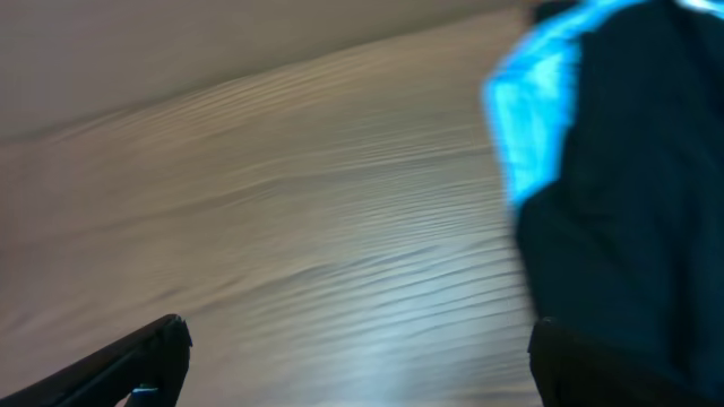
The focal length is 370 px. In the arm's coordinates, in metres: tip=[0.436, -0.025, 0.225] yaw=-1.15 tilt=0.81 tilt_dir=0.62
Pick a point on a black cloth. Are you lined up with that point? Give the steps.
Black cloth: pixel (619, 227)
Where the gripper would land if lowered vertically: (415, 338)
Error right in the picture ≈ 0.160 m
Error up in the picture ≈ 0.080 m
Picture right, in the arm's axes = (cos(yaw), sin(yaw)) = (cos(-1.15), sin(-1.15)) = (0.408, -0.913)
Picture up, in the arm's axes = (-sin(yaw), cos(yaw)) = (0.913, 0.408)
Move = error right × picture right + error up × picture up = 0.160 × (0.408, -0.913) + 0.080 × (0.913, 0.408) = (0.138, -0.113) m
Goal = tip + move = (0.436, -0.025) + (0.138, -0.113) = (0.574, -0.138) m
Length of the move = √(0.138² + (-0.113)²) = 0.178 m
Lined up (within 0.02 m)? 0.178 ≥ 0.02, so no
